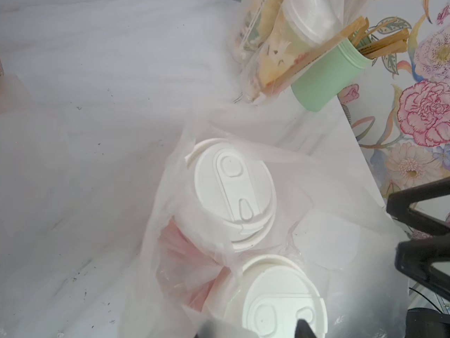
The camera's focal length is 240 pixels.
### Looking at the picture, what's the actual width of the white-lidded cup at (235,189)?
Best guess: 0.081 meters.

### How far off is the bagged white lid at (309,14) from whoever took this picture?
It's 0.325 meters away.

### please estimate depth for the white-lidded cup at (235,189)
The camera is 0.177 meters from the white-lidded cup at (235,189).

